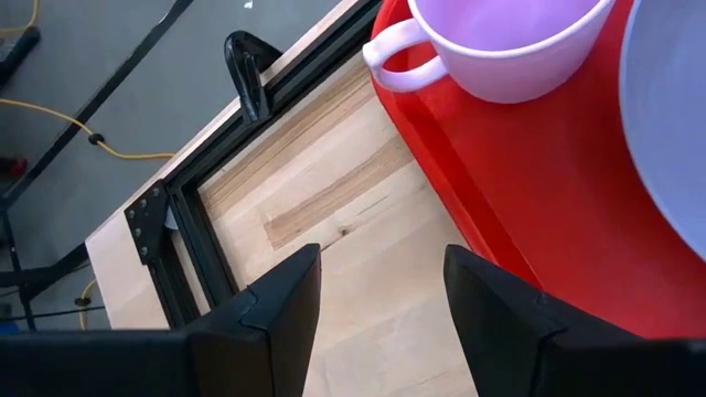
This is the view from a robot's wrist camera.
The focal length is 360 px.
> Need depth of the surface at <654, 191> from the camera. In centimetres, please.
around 16.4 cm
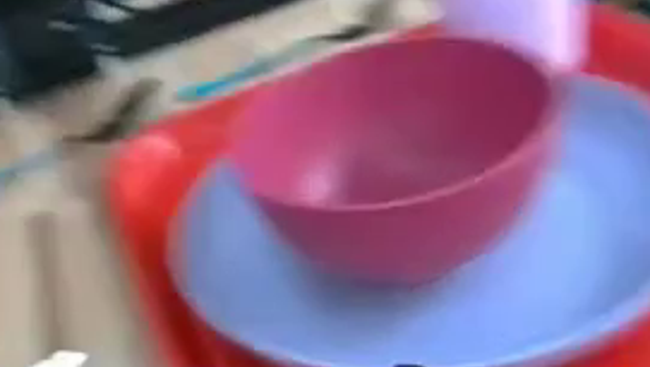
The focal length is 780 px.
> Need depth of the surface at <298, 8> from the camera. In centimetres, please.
around 75.4 cm
